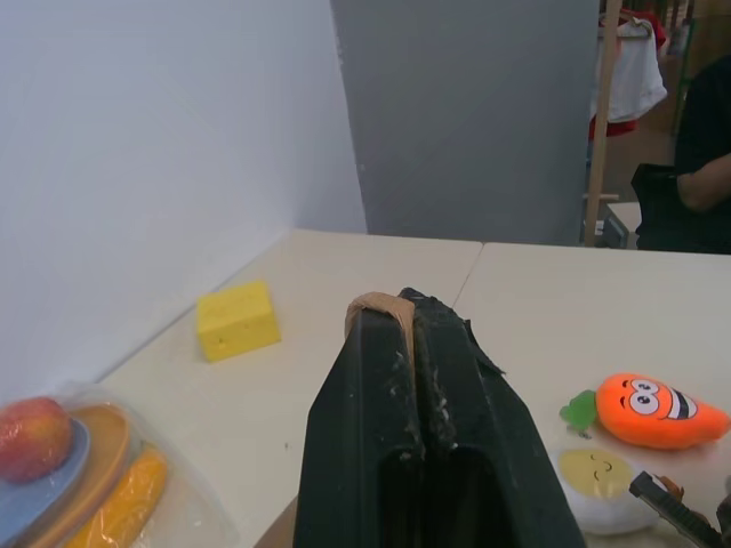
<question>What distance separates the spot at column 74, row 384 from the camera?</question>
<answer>52.5 cm</answer>
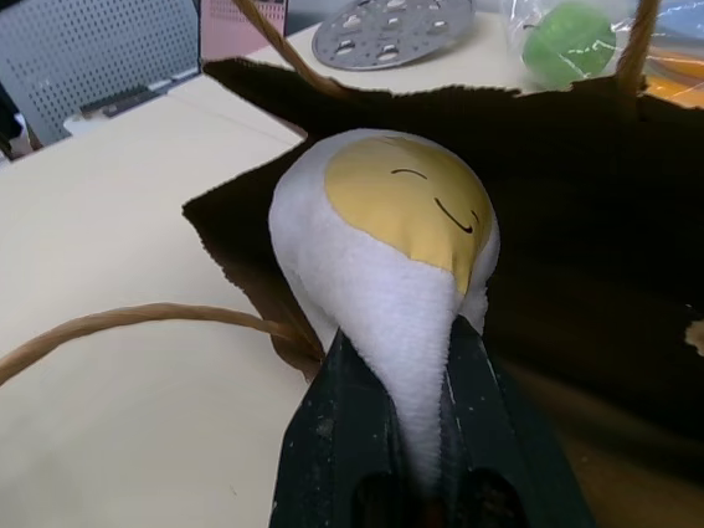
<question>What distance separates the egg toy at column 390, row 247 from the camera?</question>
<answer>7.4 cm</answer>
